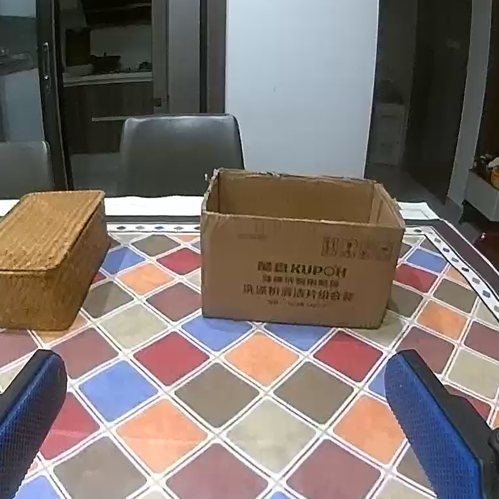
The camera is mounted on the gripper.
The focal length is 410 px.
### The woven basket — depth? Give it in meters.
0.464

### Hey, how wide's the cardboard box? Give it in meters.
0.231

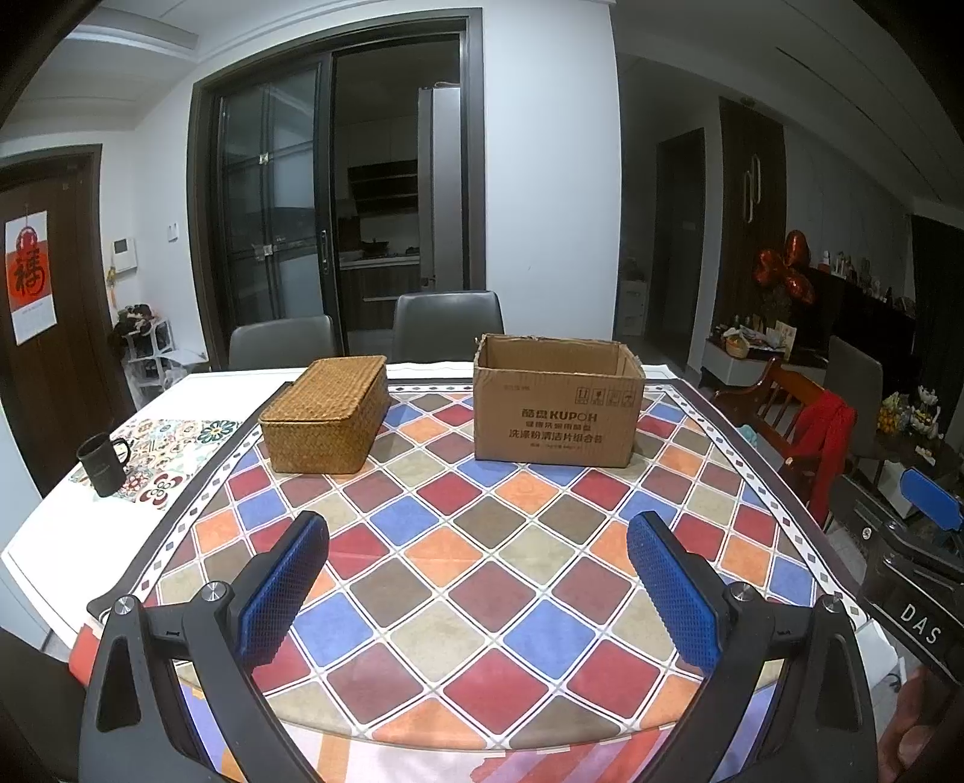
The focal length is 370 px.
### The open cardboard box — depth? Give it in meters.
0.487

### Hey, how wide's the open cardboard box? Give it in meters.
0.231

